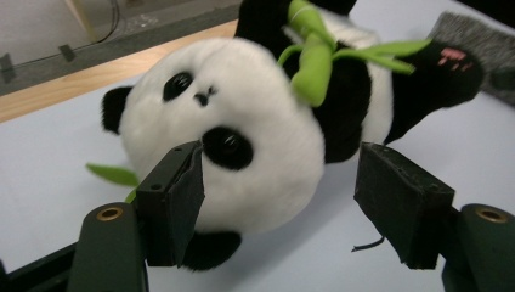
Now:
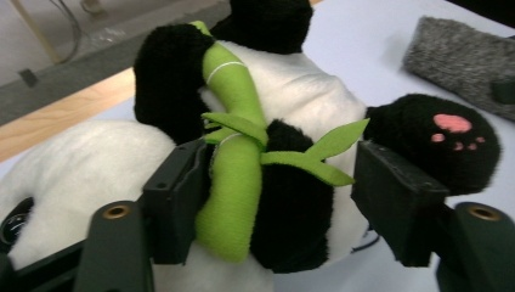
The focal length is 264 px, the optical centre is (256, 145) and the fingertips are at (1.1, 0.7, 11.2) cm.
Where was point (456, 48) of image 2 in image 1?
[467, 41]
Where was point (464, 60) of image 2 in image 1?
[473, 50]
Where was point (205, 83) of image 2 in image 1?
[289, 21]
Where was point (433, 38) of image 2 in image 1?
[449, 31]
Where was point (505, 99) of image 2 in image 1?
[502, 85]
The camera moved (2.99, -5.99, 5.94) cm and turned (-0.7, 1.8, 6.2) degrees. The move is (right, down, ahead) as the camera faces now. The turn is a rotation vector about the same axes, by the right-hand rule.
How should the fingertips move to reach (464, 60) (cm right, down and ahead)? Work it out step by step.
Match in image 1: (473, 50)
Lens distortion: small
Without the rotation = (473, 50) rotated by (0.7, -1.8, -6.2) degrees = (449, 27)
Disparity in y = 27 - 60 = -33 px
Pixels from centre = 27 - 145 = -118 px
Depth = (focal length · move down - pixels from centre · move ahead) / disparity = (264 · (-5.99) - (-118) · 5.94) / (-33) = (-1581.36 - (-700.92)) / (-33) = -880.44 / (-33) = 26.7 cm
Right of the camera ≈ 21.4 cm
Down from the camera ≈ -8.7 cm
Offset = (right, down, depth) - fingertips = (21.4, -8.7, 26.7) - (1.1, 0.7, 11.2) = (20.3, -9.4, 15.5) cm
Between the fingers? no
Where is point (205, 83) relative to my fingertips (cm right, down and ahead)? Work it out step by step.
Match in image 1: (289, 21)
Lens distortion: small
Without the rotation = (289, 21) rotated by (0.7, -1.8, -6.2) degrees = (267, 15)
Disparity in y = 15 - 83 = -68 px
Pixels from centre = 15 - 145 = -130 px
Depth = (focal length · move down - pixels from centre · move ahead) / disparity = (264 · (-5.99) - (-130) · 5.94) / (-68) = (-1581.36 - (-772.2)) / (-68) = -809.16 / (-68) = 11.9 cm
Right of the camera = (x - centre x) · depth / focal length = (205 - 256) · 11.9 / 264 = -2.3 cm
Down from the camera = (y - centre y) · depth / focal length = (83 - 145) · 11.9 / 264 = -2.8 cm
Offset = (right, down, depth) - fingertips = (-2.3, -2.8, 11.9) - (1.1, 0.7, 11.2) = (-3.4, -3.5, 0.7) cm
Between the fingers? no
